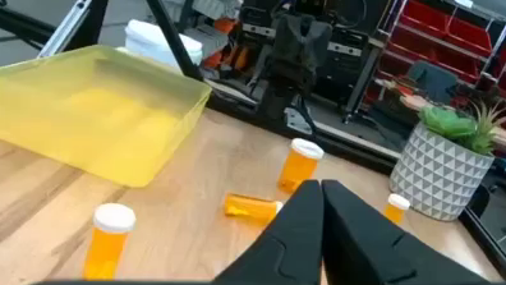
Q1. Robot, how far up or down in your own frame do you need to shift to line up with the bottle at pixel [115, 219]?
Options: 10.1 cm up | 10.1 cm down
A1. 10.1 cm down

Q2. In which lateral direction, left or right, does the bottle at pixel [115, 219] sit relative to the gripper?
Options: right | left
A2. left

